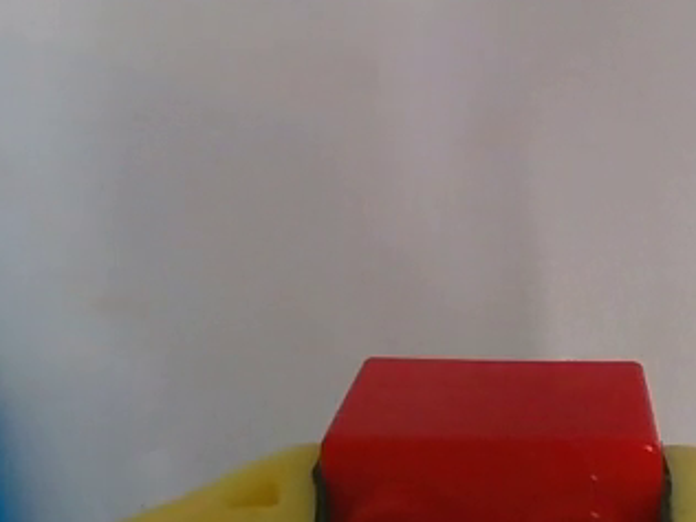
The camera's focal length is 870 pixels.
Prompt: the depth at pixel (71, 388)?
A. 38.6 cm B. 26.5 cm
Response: B

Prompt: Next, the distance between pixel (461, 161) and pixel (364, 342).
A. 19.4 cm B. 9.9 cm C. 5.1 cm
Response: C

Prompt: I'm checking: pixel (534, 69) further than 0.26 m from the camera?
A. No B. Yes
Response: A

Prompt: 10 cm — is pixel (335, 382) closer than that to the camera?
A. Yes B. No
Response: B

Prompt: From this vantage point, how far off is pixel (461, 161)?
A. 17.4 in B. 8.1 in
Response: B

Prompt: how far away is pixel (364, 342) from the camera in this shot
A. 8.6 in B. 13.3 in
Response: A

